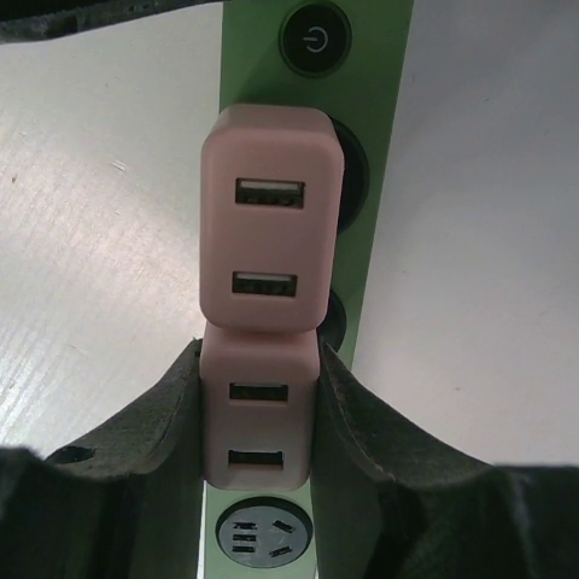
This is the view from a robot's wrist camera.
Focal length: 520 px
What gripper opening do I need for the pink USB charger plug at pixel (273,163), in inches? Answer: Around 1.0 inches, I'd say.
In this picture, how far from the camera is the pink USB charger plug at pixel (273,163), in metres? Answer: Roughly 0.099 metres.
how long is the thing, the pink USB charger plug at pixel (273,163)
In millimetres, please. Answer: Estimated 85 millimetres.
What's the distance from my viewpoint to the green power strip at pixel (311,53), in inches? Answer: Around 4.5 inches.
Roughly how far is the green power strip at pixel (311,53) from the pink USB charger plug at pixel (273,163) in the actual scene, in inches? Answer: That's roughly 1.3 inches.
